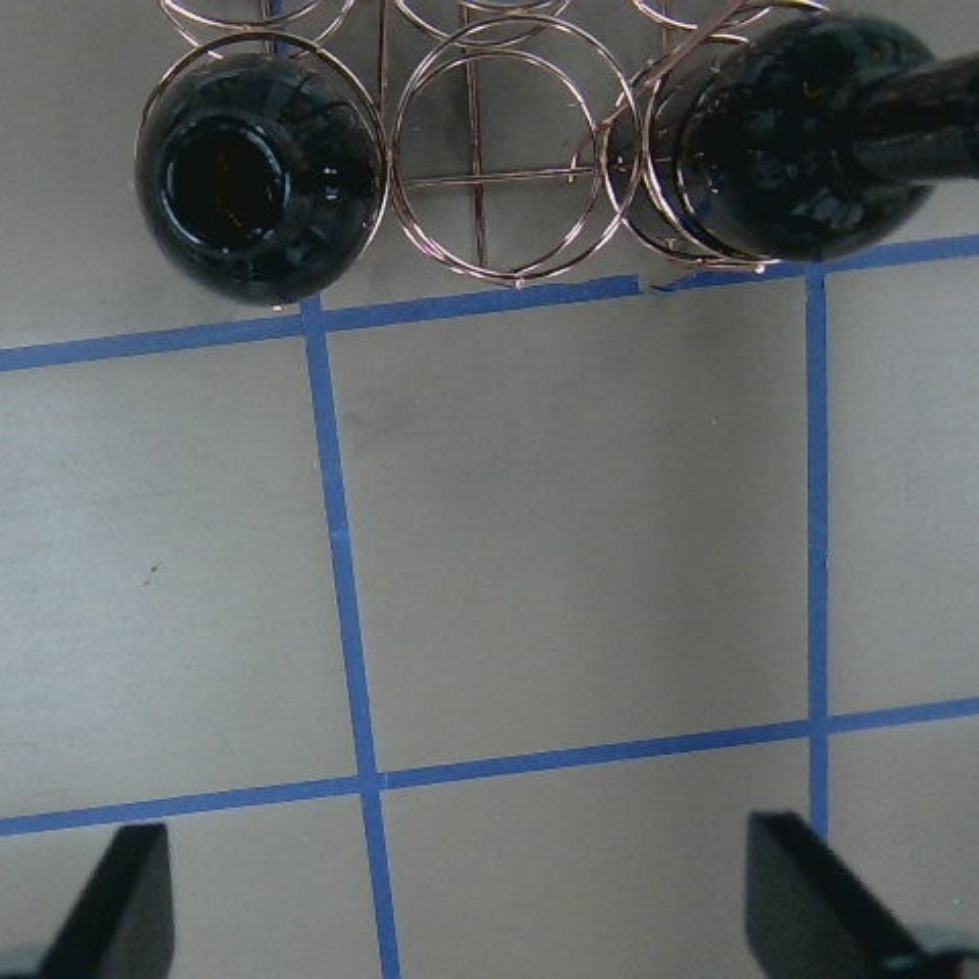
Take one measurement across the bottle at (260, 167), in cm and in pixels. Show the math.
True size: about 6.9 cm
Edge pixels: (260, 56), (260, 302)
Size in pixels = 302 - 56 = 246 px
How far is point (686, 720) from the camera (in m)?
0.492
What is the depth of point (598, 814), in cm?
50.2
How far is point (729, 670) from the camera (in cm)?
48.7
